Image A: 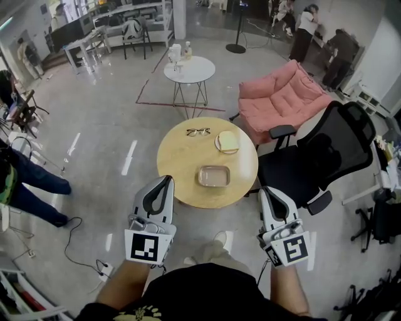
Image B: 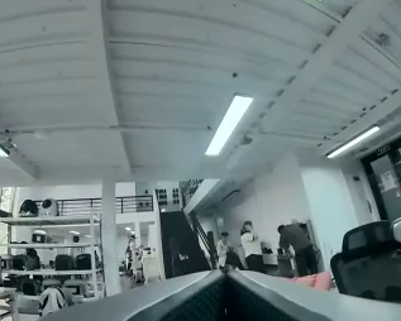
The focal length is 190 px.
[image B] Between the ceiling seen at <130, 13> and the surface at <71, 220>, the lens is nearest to the ceiling seen at <130, 13>.
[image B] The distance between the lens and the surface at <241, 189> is 5.10 m.
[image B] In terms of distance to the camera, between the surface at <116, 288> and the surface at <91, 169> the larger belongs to the surface at <91, 169>.
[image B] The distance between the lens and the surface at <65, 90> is 1.85 m.
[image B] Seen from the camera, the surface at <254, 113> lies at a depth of 2.63 m.
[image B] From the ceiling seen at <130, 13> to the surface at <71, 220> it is 3.01 m.
